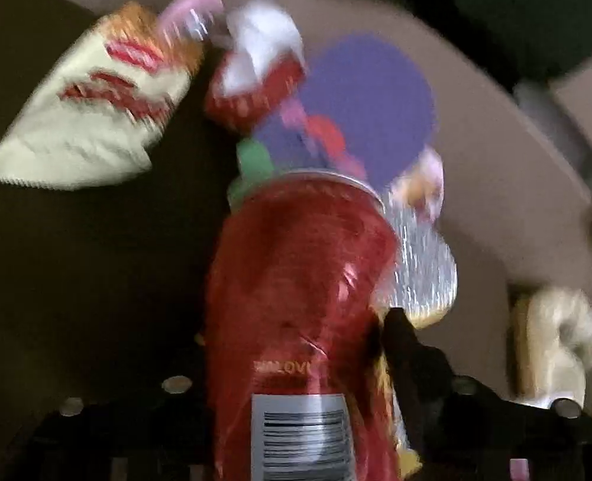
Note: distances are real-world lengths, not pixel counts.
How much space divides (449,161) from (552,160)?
0.278ft

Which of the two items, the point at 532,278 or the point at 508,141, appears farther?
the point at 532,278

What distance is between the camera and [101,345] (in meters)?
0.125

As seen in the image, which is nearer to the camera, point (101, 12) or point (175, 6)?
point (175, 6)

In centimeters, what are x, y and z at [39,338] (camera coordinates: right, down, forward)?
(-9.9, 3.9, 11.1)

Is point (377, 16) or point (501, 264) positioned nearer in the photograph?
point (377, 16)

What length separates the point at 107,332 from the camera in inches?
5.07

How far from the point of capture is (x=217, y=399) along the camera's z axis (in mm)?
86

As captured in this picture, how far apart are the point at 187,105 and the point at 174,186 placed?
0.061m

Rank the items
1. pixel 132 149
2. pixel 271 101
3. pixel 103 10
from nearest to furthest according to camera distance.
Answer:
1. pixel 132 149
2. pixel 271 101
3. pixel 103 10

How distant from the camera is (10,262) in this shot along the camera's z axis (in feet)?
0.381

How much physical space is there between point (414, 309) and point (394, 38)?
0.157 meters

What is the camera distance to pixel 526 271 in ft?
1.069

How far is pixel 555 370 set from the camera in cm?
22.6

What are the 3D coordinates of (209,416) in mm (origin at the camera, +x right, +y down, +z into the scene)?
(-22, 44, 82)

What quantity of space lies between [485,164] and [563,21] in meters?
0.128

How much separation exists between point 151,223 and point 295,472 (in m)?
0.126

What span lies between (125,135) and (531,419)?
6.65 inches

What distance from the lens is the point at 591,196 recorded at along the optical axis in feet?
0.778

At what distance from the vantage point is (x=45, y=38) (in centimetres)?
16.9

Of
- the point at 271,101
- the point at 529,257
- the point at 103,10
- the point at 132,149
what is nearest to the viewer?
the point at 132,149

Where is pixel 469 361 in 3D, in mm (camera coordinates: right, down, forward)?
(119, 87, 224)

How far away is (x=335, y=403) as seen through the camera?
0.084 metres
